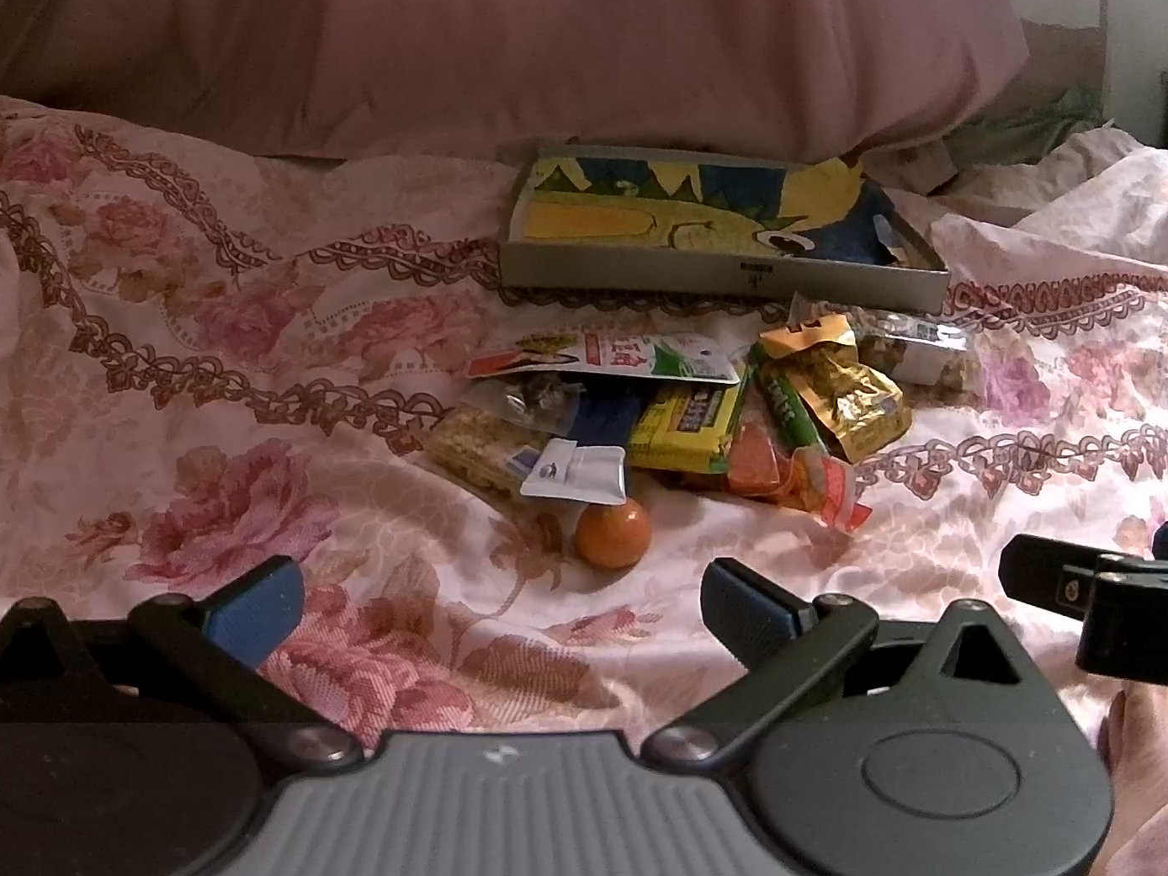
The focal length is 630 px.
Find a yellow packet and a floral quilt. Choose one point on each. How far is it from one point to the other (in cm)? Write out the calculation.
Yellow packet: pixel (685, 432), depth: about 30.2 cm
Floral quilt: pixel (193, 361), depth: about 41.3 cm
Offset in the image plane: about 31.9 cm
Depth offset = 41.3 - 30.2 = 11.1 cm
Total distance = sqrt(offset in the image plane^2 + depth offset^2) = sqrt(31.9^2 + 11.1^2) = 33.8 cm
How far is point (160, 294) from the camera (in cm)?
43.6
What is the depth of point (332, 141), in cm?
74.8
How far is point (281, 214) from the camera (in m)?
0.558
